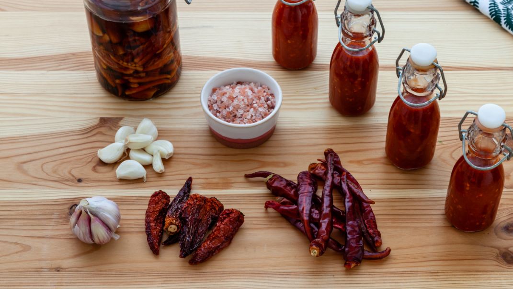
**the small white ceramic bowl located at [237, 129] how wide
(A) 4.0 cm (B) 7.4 cm**
B

**the glass bottle of hot sauce located at [479, 170] how wide
(A) 2.3 cm (B) 1.3 cm (C) 4.1 cm**
C

**Okay, and how long is the dried red chili pepper located at [324, 214]?
(A) 3.4 cm (B) 8.7 cm (C) 2.1 cm (D) 5.5 cm**
B

